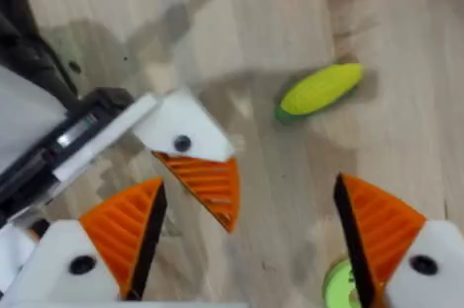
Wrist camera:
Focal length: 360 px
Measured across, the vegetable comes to 1.4 inches.
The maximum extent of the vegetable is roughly 3.7 inches.
